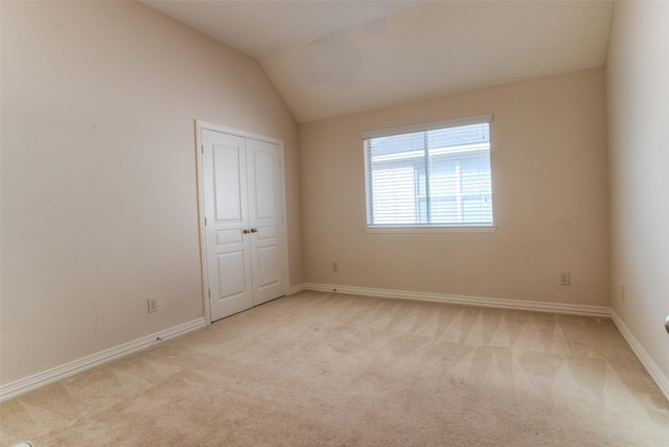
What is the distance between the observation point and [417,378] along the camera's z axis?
2193mm

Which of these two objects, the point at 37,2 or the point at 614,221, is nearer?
the point at 37,2

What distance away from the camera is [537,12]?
2977mm

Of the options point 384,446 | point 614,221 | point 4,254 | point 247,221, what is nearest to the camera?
point 384,446

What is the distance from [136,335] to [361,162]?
3.14 m

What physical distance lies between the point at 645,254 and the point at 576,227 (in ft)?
3.95

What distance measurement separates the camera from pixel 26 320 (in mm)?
2230

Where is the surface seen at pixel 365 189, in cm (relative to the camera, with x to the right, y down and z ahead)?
(41, -45, 447)

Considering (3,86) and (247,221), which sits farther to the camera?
(247,221)

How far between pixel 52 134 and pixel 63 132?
0.23ft

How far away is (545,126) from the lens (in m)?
3.45

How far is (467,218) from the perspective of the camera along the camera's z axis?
12.7 feet

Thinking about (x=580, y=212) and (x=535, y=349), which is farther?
(x=580, y=212)

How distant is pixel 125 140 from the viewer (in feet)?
9.24

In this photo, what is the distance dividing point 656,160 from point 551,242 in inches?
64.5

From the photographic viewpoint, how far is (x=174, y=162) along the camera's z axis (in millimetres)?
3209

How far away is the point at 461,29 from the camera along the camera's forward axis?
10.7 ft

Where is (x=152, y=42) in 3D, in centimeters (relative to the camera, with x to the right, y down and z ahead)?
(-164, -163, 304)

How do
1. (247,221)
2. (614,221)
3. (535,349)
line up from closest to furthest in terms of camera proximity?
1. (535,349)
2. (614,221)
3. (247,221)

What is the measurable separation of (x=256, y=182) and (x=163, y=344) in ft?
6.74

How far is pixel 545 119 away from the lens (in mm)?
3449

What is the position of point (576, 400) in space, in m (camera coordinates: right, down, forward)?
(1.35, 0.99, 1.89)

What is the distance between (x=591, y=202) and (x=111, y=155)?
14.3 ft
